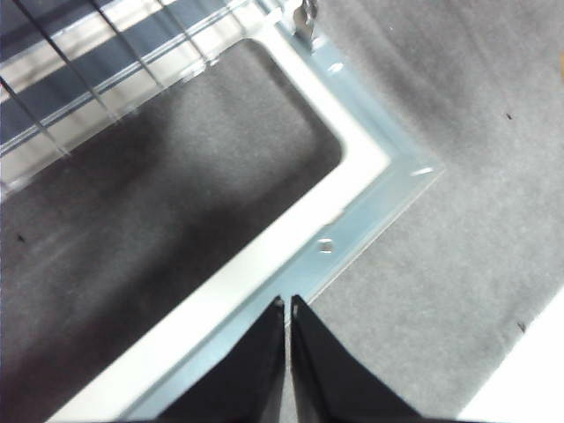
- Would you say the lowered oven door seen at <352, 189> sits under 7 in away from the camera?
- No
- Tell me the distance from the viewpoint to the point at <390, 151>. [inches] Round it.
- 9 in
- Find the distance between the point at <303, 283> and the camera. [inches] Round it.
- 8 in
